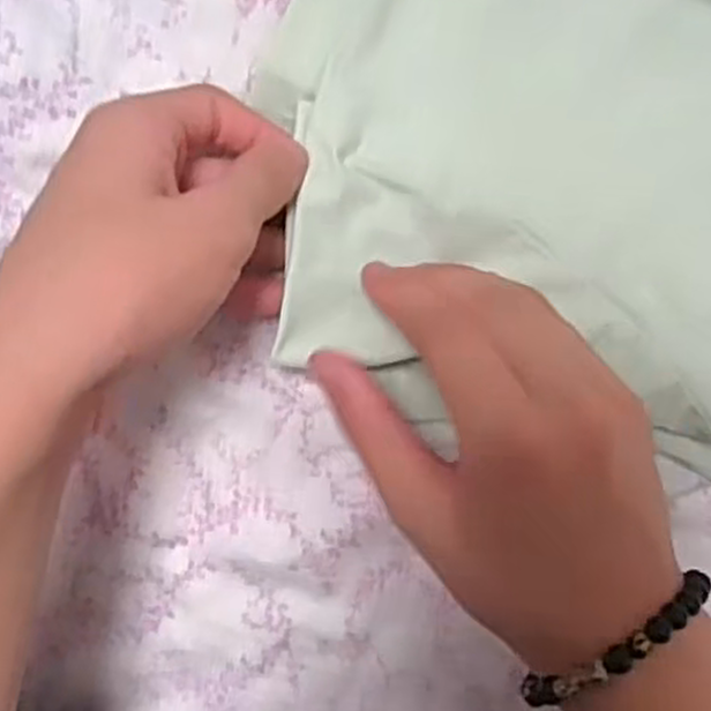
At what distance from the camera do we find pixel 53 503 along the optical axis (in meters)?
0.252

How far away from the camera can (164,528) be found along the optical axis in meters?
0.347

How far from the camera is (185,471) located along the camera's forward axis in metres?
0.346

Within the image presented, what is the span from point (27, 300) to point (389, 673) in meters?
0.203

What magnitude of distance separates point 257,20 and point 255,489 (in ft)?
0.538

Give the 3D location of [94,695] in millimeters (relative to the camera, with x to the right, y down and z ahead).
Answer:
(-97, 129, 364)

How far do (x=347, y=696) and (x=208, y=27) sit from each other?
24.7 centimetres

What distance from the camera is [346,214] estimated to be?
0.308 m

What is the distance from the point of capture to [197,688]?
35.7 cm

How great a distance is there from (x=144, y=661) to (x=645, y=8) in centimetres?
29.9

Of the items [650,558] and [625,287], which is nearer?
[650,558]

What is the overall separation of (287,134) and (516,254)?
0.283 ft

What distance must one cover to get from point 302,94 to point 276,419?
11.3cm

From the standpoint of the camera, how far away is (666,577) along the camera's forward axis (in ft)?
0.903

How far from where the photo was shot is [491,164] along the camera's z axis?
1.038ft

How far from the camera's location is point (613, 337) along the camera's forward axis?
316mm

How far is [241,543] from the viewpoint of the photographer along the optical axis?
0.345m

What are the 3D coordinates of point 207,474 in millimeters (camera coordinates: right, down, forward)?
(-53, 44, 347)

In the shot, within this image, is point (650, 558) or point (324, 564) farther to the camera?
point (324, 564)

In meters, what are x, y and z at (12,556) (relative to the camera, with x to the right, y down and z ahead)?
(-0.083, 0.050, 0.238)
